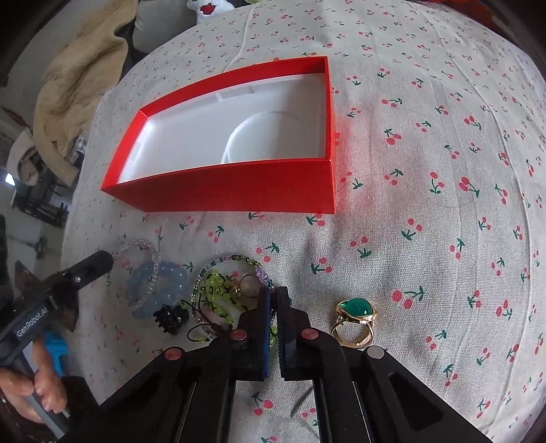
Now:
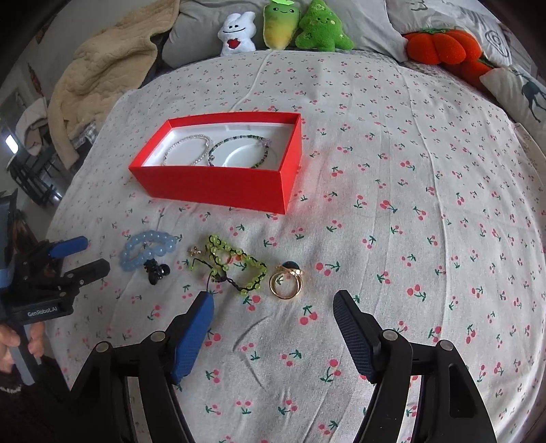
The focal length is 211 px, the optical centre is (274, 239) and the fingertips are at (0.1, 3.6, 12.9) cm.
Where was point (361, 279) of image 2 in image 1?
[450, 307]
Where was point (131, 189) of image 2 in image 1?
[121, 206]
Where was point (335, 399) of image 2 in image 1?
out of view
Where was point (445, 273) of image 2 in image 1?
[529, 277]
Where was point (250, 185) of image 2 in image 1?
[283, 180]
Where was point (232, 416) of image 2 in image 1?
out of view
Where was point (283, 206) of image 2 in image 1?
[332, 202]
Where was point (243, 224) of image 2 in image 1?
[275, 242]
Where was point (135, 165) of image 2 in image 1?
[110, 182]
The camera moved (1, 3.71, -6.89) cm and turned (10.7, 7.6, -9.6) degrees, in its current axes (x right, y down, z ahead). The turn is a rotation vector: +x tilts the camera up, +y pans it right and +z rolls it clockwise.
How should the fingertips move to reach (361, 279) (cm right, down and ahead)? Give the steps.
Same point in image 1: (450, 307)
Lens distortion: too large to triangulate
Depth by eye ~ 15.2 cm
Right of the camera ~ 6.8 cm
Down from the camera ~ 3.1 cm
Offset = (right, down, depth) - fingertips = (6.8, 3.1, 15.2) - (0.1, 3.6, 12.9) = (6.7, -0.5, 2.3) cm
Would closing now pinch that exact spot? no
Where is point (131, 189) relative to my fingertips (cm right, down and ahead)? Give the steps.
Same point in image 1: (121, 206)
Lens distortion: noticeable, but triangulation still works here
Corrected for the turn = (121, 206) rotated by (-10.7, -7.6, 9.6) degrees = (84, 214)
Shift in x = 84 - 131 = -47 px
Pixels from centre = 84 - 274 = -190 px
Depth = (focal length * move right - pixels from centre * move ahead) / shift = (211 * 1 - (-190) * (-6.89)) / (-47) = (211 - 1309.1) / (-47) = -1098.1 / (-47) = 23.4 cm
Right of the camera ~ -19.5 cm
Down from the camera ~ -6.9 cm
Offset = (right, down, depth) - fingertips = (-19.5, -6.9, 23.4) - (0.1, 3.6, 12.9) = (-19.6, -10.5, 10.5) cm
Would closing now pinch that exact spot? no
